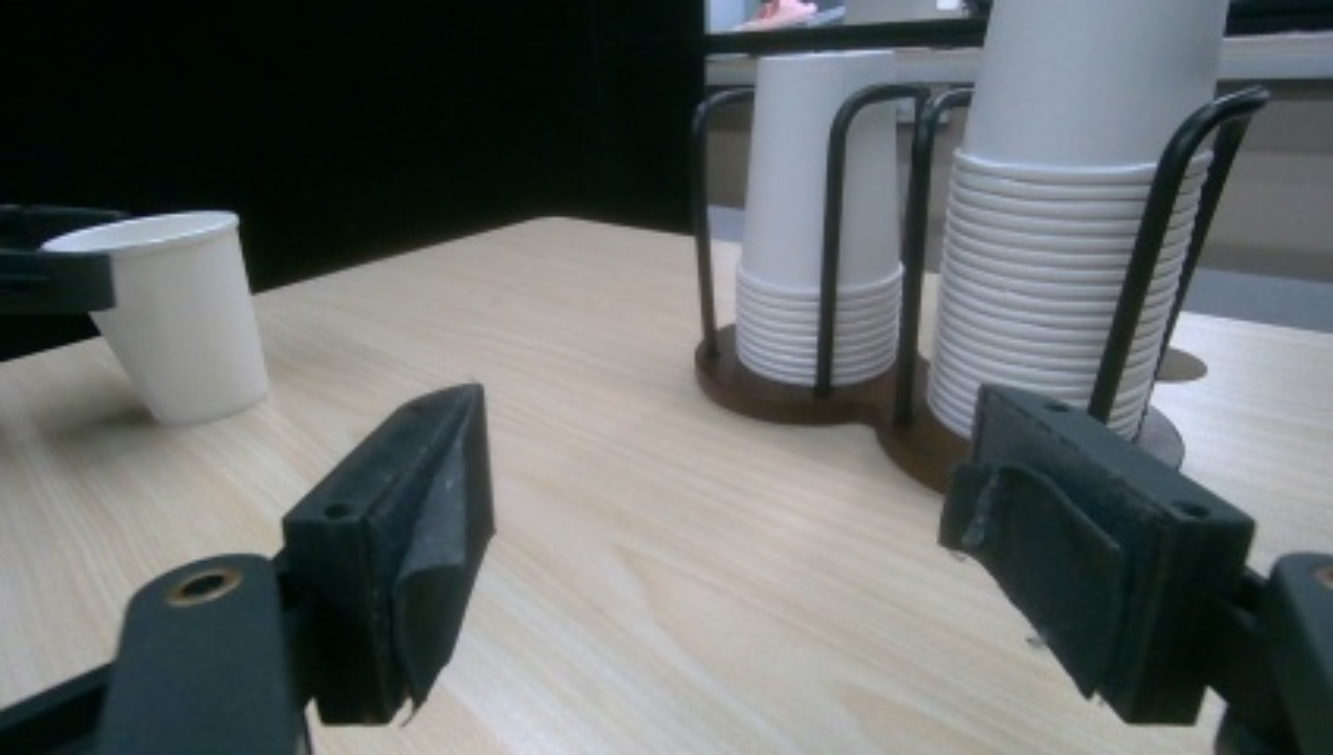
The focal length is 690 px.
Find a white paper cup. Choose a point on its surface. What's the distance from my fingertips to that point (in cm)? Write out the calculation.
Where the fingertips would meet: pixel (719, 430), depth ≈ 11.2 cm
White paper cup: pixel (177, 328), depth ≈ 31.9 cm
Ahead = object depth − fingertip depth = 31.9 − 11.2 = 20.7 cm
Right of the fingertips ≈ -23.8 cm
Down from the fingertips ≈ -3.3 cm
Straight-line distance = √(ahead² + right² + down²) = √(20.7² + (-23.8)² + (-3.3)²) = 31.7 cm
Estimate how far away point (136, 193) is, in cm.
68.6
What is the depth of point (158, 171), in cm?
69.8
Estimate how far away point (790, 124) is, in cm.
26.2
